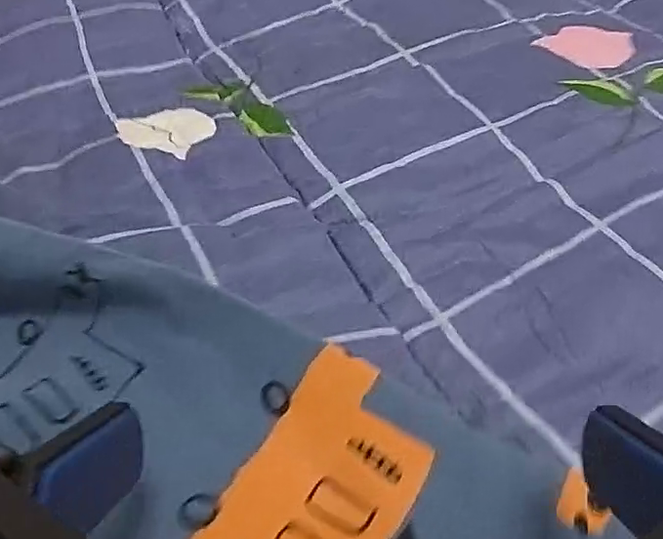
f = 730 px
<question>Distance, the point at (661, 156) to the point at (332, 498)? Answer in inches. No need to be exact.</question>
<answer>~7 in</answer>
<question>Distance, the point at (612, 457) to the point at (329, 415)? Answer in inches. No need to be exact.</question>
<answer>~3 in</answer>
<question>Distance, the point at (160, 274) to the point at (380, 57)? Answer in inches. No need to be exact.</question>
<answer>~6 in</answer>
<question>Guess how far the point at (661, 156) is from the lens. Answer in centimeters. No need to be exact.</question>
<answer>26 cm, roughly.</answer>
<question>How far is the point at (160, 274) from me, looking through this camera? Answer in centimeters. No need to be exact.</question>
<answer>Roughly 20 cm.</answer>
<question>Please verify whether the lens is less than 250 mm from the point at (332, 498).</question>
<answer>yes</answer>
